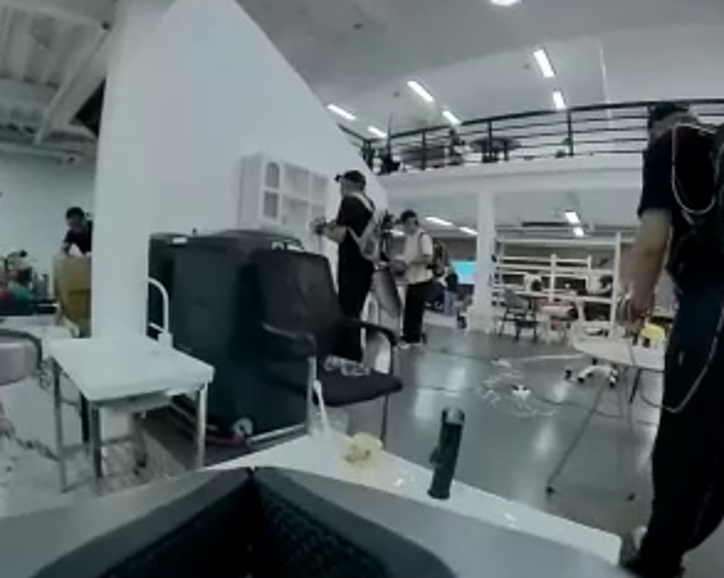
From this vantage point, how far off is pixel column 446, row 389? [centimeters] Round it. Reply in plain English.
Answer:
Roughly 291 cm.
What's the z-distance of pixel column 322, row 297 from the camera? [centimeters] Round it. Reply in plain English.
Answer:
Somewhere near 190 cm.
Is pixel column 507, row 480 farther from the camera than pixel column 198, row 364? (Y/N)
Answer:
Y.
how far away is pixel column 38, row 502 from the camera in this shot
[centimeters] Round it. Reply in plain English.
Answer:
Estimated at 115 cm.
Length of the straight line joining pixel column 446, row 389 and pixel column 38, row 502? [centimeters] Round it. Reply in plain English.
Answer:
Close to 274 cm.
